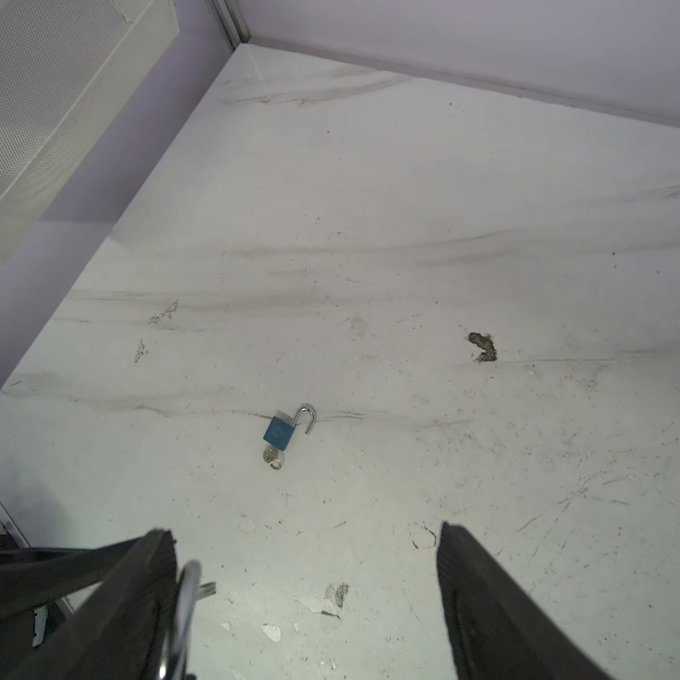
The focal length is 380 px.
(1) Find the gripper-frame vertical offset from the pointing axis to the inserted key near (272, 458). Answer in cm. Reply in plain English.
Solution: You'd move 20 cm down.
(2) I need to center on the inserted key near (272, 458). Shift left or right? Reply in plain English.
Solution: Hmm, left.
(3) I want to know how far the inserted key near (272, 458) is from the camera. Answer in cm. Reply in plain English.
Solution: Around 39 cm.
